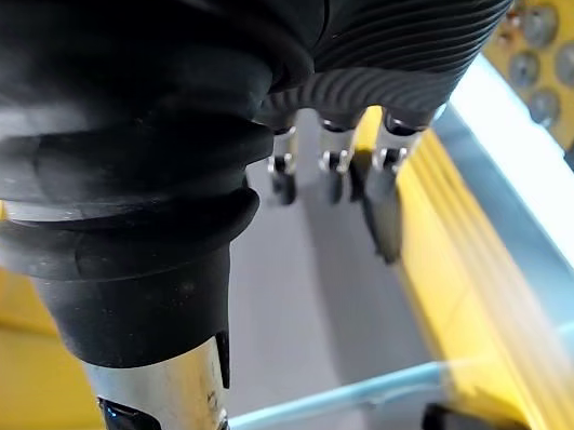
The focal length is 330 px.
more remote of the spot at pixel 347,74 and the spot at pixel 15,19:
The spot at pixel 347,74.
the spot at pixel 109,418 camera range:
78 mm.
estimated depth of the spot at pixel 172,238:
60 mm.
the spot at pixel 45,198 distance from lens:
52 mm.
